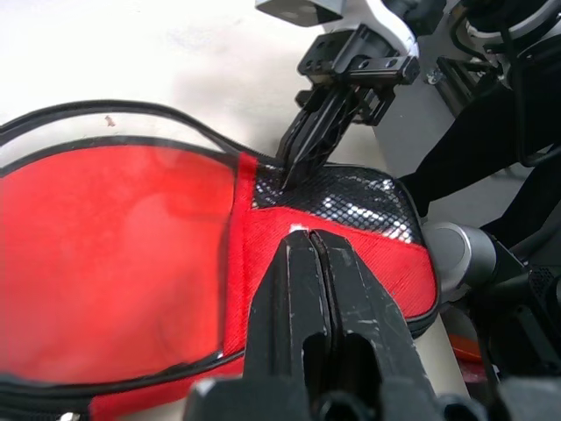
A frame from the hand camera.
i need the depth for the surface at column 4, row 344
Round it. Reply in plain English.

In this image, the depth of the surface at column 4, row 344 is roughly 6 in.

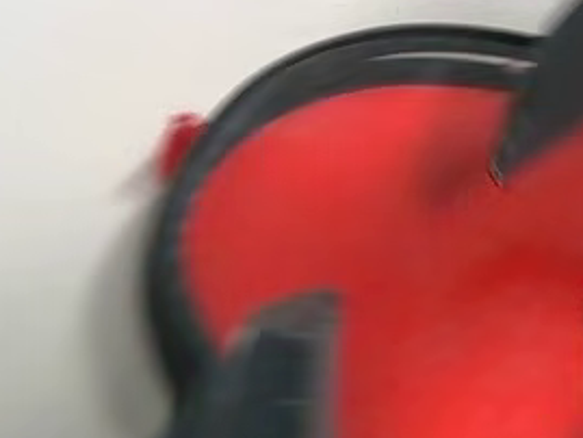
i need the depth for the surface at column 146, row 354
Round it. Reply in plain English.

In this image, the depth of the surface at column 146, row 354 is roughly 9 in.

